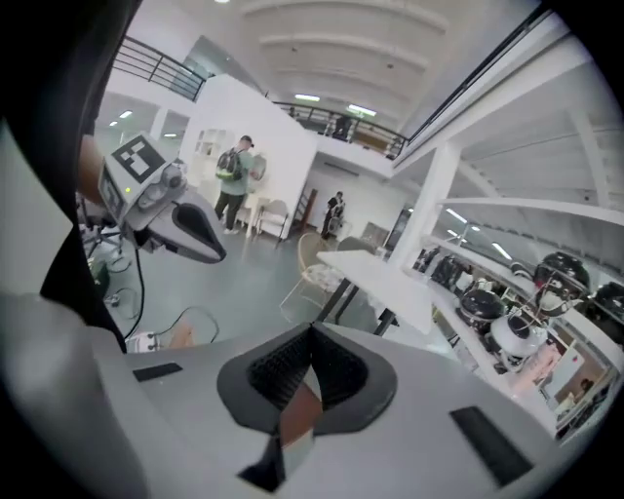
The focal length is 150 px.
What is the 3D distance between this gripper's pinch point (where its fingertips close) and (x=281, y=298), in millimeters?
1490

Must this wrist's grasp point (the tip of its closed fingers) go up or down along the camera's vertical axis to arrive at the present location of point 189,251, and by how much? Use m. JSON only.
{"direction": "up", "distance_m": 0.050}

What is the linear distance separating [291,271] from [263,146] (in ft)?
7.920

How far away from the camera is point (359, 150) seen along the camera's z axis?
3370mm

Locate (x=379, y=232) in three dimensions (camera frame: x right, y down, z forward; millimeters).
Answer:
(2364, -614, 4942)

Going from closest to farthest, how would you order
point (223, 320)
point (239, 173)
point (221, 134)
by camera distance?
1. point (223, 320)
2. point (239, 173)
3. point (221, 134)

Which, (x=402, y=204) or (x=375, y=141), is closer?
(x=375, y=141)

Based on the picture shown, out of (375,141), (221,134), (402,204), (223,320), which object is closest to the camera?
(223,320)

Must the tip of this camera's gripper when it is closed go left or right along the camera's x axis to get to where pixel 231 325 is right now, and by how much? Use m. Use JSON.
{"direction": "left", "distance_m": 0.624}

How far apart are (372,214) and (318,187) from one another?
2.073 meters

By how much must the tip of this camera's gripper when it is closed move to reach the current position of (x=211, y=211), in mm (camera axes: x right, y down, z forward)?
(-140, -109, 77)

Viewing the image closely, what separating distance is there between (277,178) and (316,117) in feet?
9.467

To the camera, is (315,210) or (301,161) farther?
(315,210)

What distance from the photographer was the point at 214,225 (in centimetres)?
18.1

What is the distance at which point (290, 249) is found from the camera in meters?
2.791

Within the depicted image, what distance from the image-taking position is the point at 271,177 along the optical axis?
8.551 feet

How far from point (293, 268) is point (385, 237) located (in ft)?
13.425

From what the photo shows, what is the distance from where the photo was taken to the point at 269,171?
101.08 inches

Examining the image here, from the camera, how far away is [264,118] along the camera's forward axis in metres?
2.216

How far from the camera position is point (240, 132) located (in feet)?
7.590

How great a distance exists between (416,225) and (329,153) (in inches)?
125.67

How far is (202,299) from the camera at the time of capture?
1.042 meters

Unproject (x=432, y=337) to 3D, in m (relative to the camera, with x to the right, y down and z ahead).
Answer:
(1.195, 0.884, 1.101)

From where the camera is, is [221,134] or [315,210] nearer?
[221,134]

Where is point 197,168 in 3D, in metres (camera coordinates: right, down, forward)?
(-2.567, -1.813, 2.512)

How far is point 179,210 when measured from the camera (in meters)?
0.153

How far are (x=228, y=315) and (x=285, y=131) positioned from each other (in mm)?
3055
